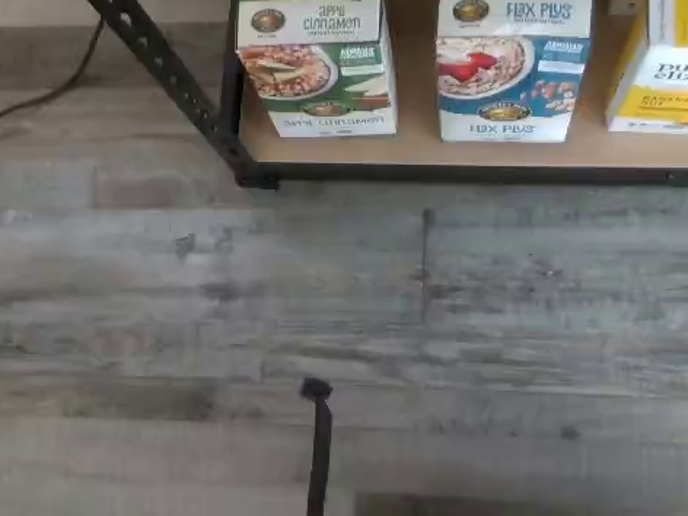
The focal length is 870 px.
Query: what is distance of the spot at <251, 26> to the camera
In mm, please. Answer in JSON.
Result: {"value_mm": 757}
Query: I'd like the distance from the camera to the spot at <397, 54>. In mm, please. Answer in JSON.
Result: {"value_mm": 950}
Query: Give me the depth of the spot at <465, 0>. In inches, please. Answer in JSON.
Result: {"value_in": 28.9}
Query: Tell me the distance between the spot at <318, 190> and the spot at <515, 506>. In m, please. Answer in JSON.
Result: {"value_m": 0.408}
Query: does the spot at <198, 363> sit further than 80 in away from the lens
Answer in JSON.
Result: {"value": false}
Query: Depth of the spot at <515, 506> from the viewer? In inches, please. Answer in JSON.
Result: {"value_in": 36.1}
